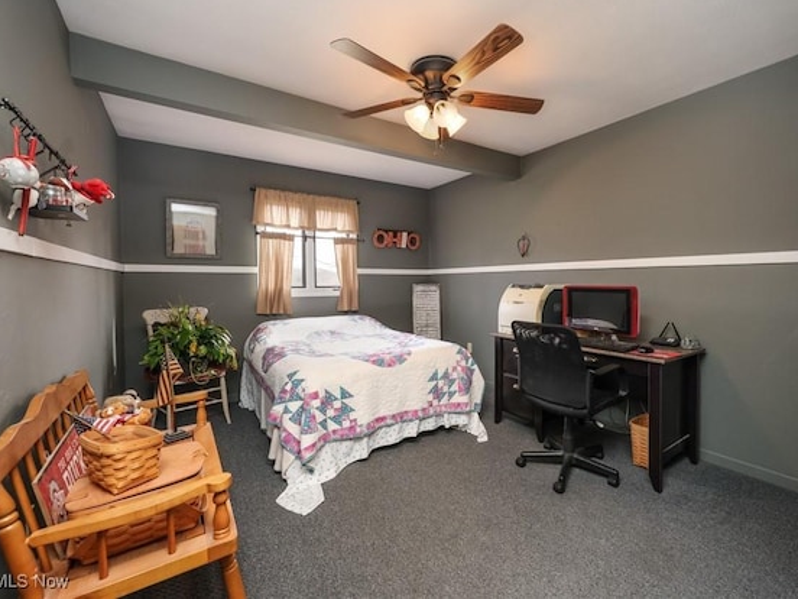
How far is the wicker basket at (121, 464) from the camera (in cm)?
122.7
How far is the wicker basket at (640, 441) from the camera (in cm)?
260.5
